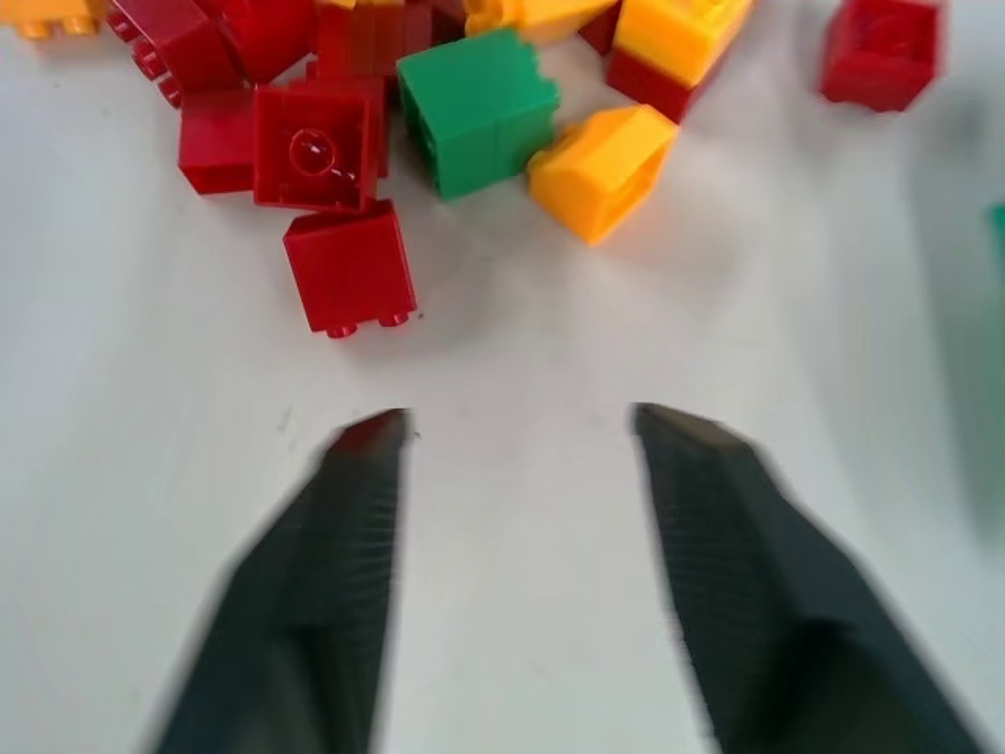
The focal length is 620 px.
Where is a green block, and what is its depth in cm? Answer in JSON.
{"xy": [479, 106], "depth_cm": 18.3}
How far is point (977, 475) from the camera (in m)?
0.19
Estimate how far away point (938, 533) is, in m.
0.18
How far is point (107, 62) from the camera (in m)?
0.22
